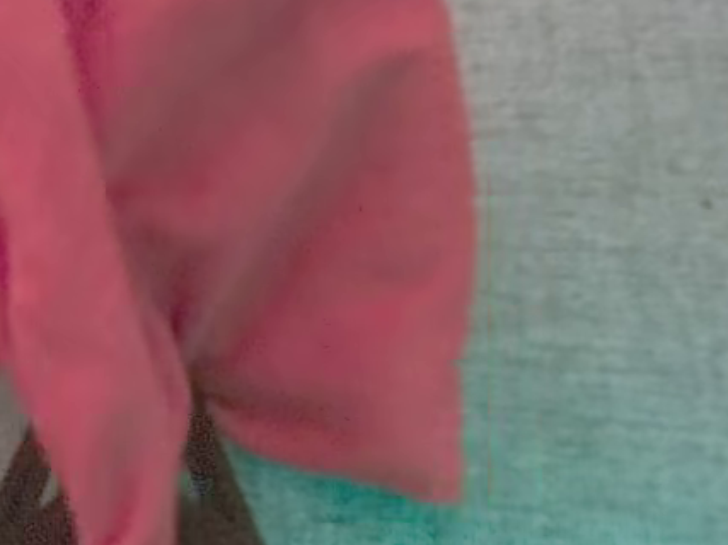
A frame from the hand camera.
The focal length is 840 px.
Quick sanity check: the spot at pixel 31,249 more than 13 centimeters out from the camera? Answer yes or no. no
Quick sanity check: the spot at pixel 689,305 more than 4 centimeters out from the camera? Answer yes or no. yes
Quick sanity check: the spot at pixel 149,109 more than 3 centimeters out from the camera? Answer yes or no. yes
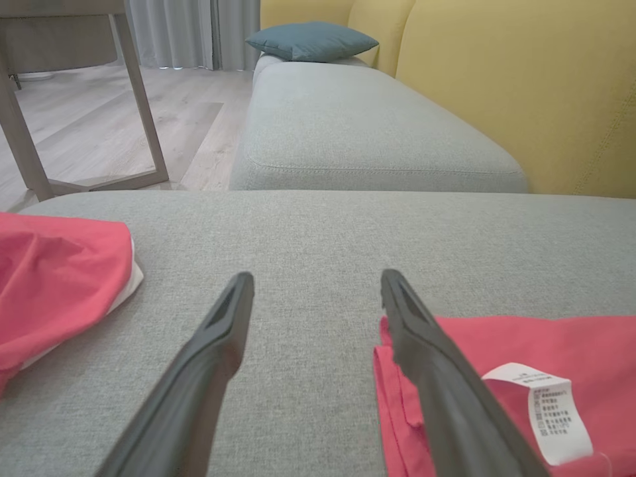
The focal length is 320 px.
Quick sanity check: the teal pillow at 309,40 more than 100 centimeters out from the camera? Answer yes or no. yes
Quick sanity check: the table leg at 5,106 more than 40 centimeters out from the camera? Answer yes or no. yes
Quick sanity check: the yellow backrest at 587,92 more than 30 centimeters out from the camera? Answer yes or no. yes
